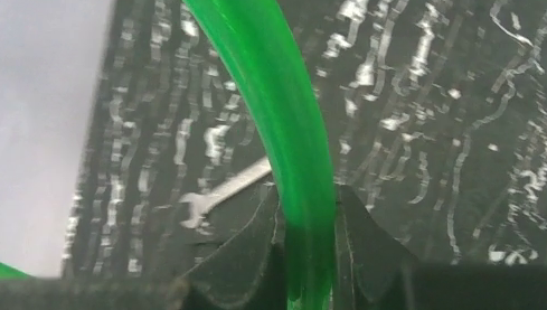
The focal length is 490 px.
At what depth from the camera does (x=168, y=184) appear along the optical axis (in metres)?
0.564

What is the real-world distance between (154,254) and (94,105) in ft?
0.778

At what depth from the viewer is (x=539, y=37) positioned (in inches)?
12.07

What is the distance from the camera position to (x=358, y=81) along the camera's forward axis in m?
0.402

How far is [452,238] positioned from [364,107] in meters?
0.126

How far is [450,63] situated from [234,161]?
236mm

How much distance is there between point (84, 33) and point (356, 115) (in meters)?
0.471

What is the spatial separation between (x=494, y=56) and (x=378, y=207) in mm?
144

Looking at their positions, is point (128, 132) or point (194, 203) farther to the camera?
point (128, 132)

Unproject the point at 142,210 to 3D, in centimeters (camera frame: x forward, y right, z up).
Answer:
(59.3, -15.3, -6.5)

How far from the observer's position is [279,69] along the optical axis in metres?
0.084

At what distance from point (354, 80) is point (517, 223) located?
17.2 centimetres

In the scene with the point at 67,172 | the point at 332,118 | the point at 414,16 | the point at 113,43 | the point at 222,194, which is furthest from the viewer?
the point at 67,172

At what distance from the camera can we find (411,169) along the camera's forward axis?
0.365 m

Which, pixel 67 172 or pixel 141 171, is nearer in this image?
pixel 141 171

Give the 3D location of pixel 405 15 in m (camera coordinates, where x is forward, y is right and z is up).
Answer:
(0.375, 0.106, 0.112)

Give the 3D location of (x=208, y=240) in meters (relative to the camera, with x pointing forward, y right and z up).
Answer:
(0.511, -0.065, -0.087)

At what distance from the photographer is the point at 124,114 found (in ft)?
2.070

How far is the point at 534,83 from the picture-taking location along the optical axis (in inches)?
12.13

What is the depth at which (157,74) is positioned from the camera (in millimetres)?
591

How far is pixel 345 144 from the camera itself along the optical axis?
406mm

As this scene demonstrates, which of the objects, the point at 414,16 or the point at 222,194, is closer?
the point at 414,16

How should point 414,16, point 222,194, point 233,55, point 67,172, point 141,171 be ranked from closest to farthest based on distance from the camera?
point 233,55 < point 414,16 < point 222,194 < point 141,171 < point 67,172
